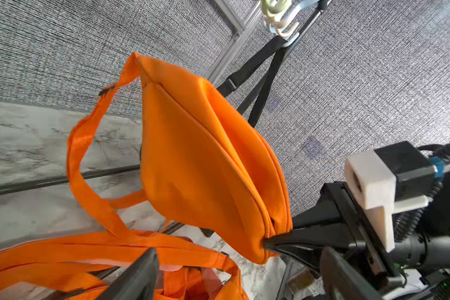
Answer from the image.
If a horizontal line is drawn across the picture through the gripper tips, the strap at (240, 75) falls above it.
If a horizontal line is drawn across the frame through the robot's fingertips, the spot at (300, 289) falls below it.
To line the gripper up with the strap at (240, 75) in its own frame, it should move 0.9 cm to the right and 3.6 cm up.
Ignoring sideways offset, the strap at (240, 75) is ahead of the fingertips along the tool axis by 33.6 cm.
